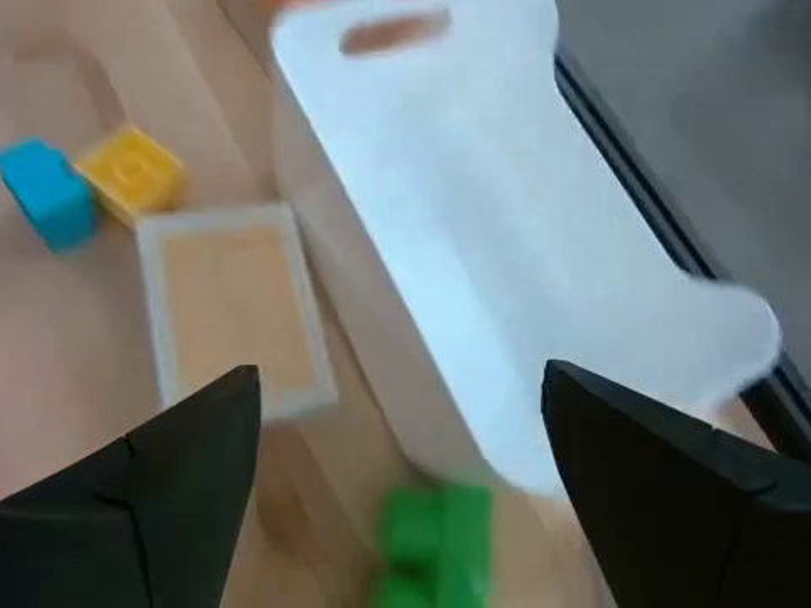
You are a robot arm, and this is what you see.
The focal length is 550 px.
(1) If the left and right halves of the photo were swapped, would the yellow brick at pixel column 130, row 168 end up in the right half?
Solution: yes
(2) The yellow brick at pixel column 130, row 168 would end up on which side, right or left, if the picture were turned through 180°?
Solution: right
